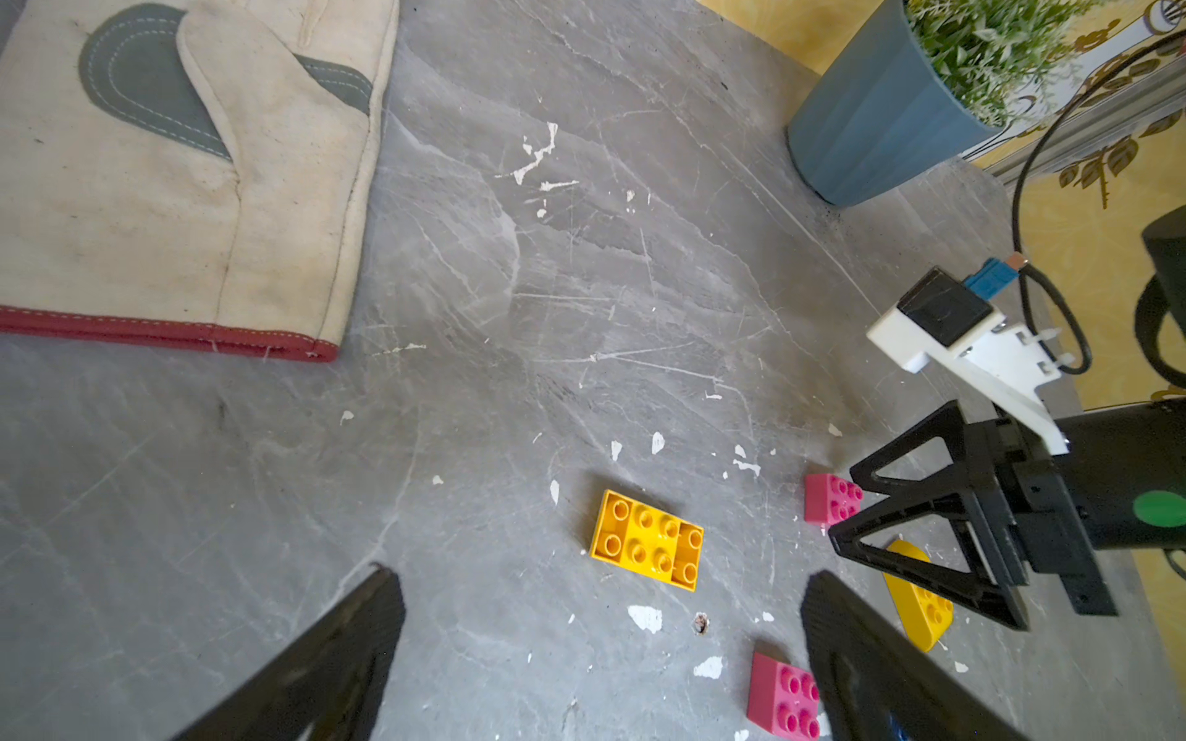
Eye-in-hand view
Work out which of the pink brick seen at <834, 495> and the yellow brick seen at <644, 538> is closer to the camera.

the yellow brick

